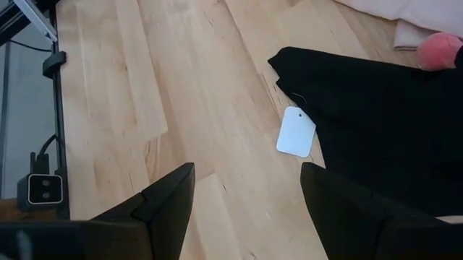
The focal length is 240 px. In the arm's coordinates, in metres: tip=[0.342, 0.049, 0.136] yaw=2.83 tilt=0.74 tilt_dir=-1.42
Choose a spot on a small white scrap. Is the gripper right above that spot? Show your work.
Small white scrap: pixel (296, 133)
Going straight down, the gripper lands at: (295, 188)
Offset right in the picture ≈ 0.006 m
Offset up in the picture ≈ 0.059 m
Picture right, in the arm's axes = (cos(yaw), sin(yaw)) = (cos(2.83), sin(2.83)) = (-0.952, 0.307)
Picture up, in the arm's axes = (-sin(yaw), cos(yaw)) = (-0.307, -0.952)
Move = offset right × picture right + offset up × picture up = 0.006 × (-0.952, 0.307) + 0.059 × (-0.307, -0.952) = (-0.024, -0.054) m
Goal = tip + move = (0.342, 0.049) + (-0.024, -0.054) = (0.318, -0.005) m
Length of the move = √((-0.024)² + (-0.054)²) = 0.059 m
Lined up (within 0.02 m)? 0.059 ≥ 0.02, so no
